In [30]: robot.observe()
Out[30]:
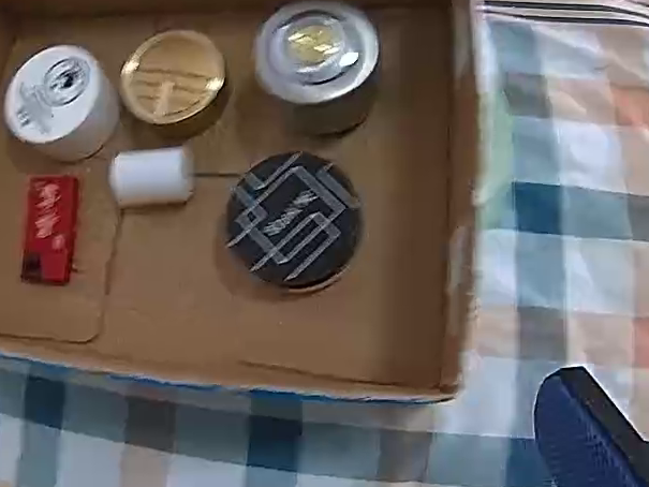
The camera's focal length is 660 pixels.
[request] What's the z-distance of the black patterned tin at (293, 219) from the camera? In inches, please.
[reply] approximately 14.1 inches
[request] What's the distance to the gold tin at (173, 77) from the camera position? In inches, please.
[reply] approximately 16.0 inches
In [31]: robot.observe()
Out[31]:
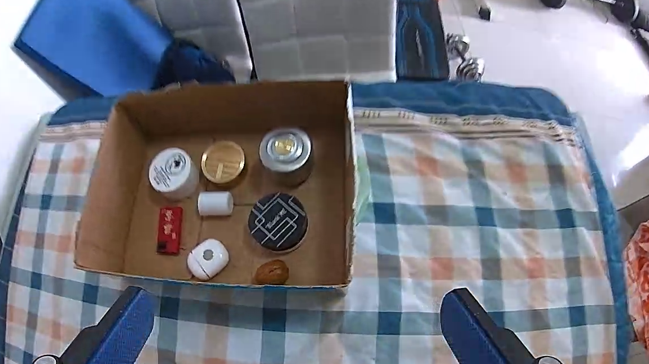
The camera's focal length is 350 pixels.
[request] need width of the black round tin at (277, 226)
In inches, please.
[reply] approximately 3.1 inches
